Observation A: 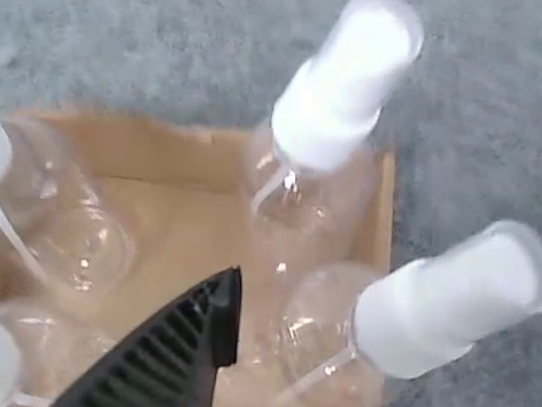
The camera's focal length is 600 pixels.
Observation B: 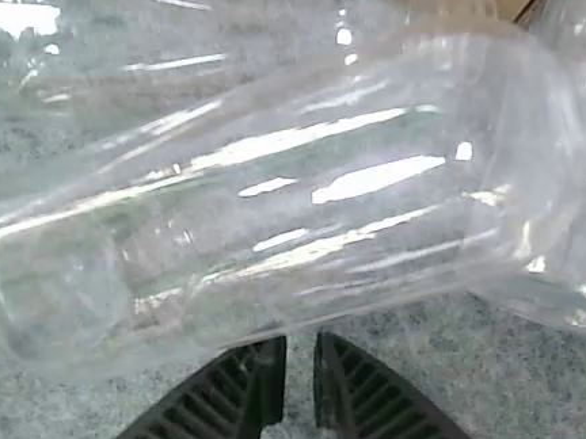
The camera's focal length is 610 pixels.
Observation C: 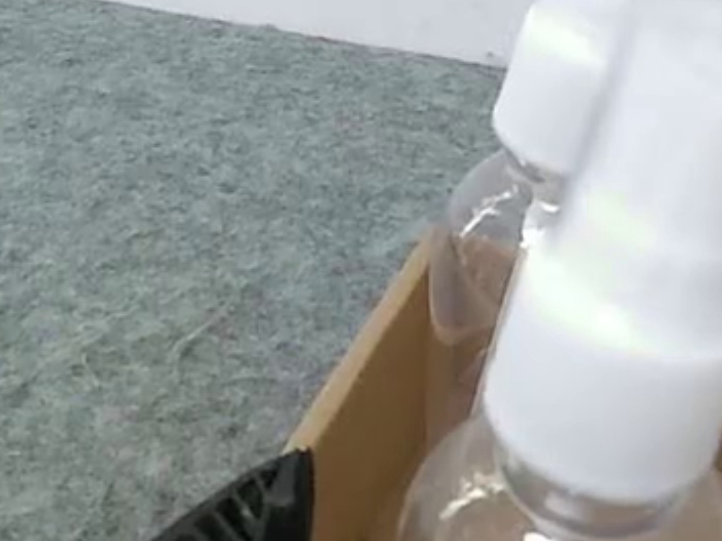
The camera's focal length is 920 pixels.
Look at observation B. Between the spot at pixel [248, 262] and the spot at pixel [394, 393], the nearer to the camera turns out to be the spot at pixel [394, 393].
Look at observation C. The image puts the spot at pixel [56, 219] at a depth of 12 inches.
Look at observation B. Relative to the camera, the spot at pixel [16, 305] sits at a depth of 5 inches.
